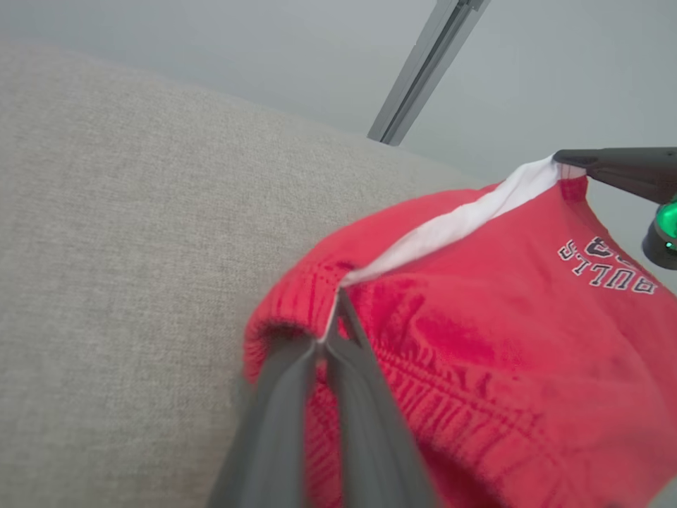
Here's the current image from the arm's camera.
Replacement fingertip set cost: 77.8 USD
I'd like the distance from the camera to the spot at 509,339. approximately 0.143 meters
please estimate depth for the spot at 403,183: approximately 0.254 meters
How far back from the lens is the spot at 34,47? approximately 0.196 meters
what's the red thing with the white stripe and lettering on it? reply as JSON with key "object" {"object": "garment"}
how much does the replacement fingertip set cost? 77.8 USD
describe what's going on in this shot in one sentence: A red piece of clothing with white trim and BULLS lettering is held up by a dark gripper at the right, over a grey fabric-like surface, with another gripper's blurry fingers in the foreground.
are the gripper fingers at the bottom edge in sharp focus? No, they're blurry, especially toward the bottom of the frame.
